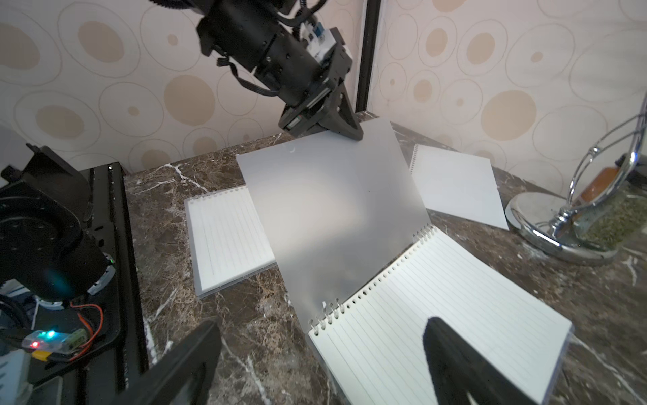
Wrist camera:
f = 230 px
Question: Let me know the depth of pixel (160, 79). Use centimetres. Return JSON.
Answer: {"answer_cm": 47.1}

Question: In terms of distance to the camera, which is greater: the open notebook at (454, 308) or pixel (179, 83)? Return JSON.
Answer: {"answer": "pixel (179, 83)"}

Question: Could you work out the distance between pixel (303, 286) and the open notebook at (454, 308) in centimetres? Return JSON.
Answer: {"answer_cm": 18.8}

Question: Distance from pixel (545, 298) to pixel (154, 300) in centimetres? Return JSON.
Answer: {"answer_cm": 49.4}

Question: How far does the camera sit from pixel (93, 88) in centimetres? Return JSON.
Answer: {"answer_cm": 41.9}

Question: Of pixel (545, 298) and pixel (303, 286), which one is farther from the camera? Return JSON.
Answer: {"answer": "pixel (545, 298)"}

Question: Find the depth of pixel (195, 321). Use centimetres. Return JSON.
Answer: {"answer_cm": 25.6}

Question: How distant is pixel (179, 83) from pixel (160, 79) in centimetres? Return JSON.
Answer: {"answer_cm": 3.4}

